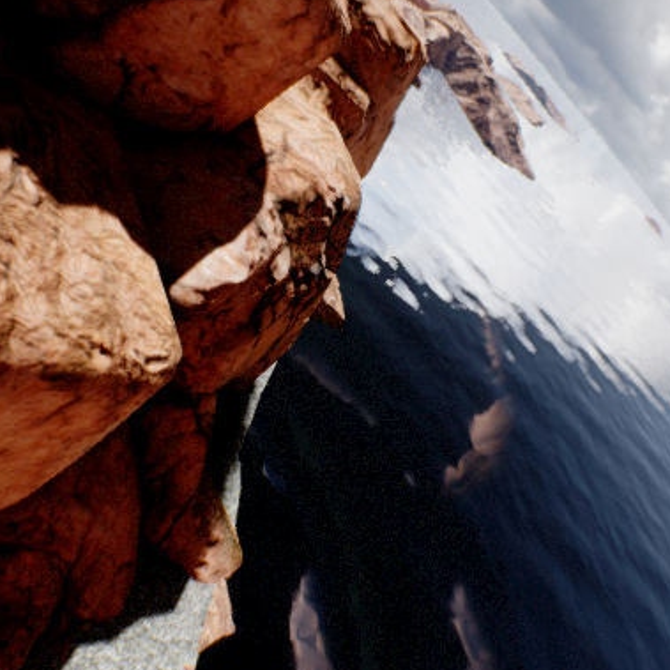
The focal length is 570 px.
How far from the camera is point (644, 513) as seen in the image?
264ft

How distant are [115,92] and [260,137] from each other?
25.1 feet

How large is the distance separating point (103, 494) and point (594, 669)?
1908 inches

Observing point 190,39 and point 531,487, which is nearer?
point 190,39

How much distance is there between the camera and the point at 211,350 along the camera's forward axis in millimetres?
24329

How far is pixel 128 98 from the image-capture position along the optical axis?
2035 centimetres

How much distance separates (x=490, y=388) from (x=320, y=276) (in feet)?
143

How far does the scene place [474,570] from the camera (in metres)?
48.0

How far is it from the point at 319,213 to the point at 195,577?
1896 centimetres

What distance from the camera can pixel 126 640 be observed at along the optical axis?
85.3 feet

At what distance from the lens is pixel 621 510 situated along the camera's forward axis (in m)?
75.6

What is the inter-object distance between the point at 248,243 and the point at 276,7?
910 cm

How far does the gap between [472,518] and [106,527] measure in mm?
35259

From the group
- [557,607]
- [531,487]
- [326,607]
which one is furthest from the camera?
[531,487]

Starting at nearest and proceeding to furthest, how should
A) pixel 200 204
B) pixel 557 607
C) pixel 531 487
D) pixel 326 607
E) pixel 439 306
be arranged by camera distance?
pixel 200 204 → pixel 326 607 → pixel 557 607 → pixel 531 487 → pixel 439 306

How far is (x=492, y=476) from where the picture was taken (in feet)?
187

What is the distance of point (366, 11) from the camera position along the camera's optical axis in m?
37.6

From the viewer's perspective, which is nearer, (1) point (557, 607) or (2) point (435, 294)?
(1) point (557, 607)

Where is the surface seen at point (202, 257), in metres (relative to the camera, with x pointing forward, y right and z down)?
(21.15, -5.05, -3.08)

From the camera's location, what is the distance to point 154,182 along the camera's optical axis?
21.8 m

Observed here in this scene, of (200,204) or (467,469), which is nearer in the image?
(200,204)

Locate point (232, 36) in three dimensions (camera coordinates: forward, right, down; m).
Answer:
(19.56, -3.85, -11.22)

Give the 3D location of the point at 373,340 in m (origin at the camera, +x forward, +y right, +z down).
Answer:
(53.55, 3.56, 0.05)
